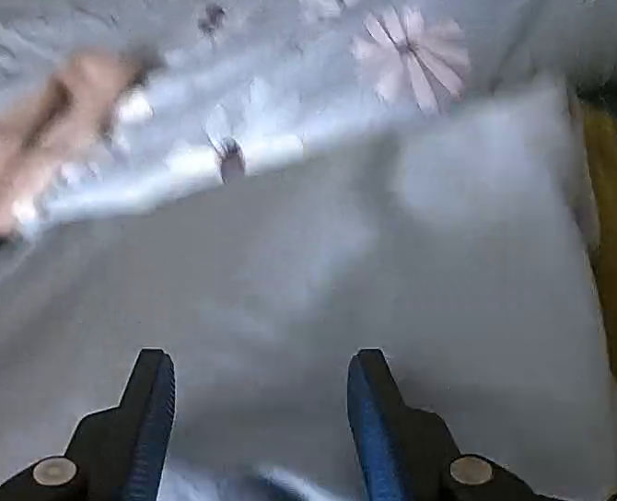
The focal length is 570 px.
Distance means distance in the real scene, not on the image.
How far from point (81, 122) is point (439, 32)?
515 millimetres

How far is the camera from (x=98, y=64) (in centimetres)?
80.7

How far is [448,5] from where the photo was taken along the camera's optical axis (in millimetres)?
671

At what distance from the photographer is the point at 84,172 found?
2.294 feet

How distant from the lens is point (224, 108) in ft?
2.25

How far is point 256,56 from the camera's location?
2.484 ft

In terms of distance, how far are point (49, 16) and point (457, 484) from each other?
54.78 inches

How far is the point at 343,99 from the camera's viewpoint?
602mm

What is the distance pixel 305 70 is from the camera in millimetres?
663

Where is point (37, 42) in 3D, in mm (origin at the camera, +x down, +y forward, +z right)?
(-468, 1104, -608)

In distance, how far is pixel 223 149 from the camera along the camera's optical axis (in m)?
0.63

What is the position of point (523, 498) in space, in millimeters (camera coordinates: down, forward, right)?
(38, 76, 33)

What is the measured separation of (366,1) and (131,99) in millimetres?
383

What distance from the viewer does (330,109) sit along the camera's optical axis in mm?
600

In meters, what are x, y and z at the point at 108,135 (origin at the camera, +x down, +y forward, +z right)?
(-0.158, 0.733, -0.276)
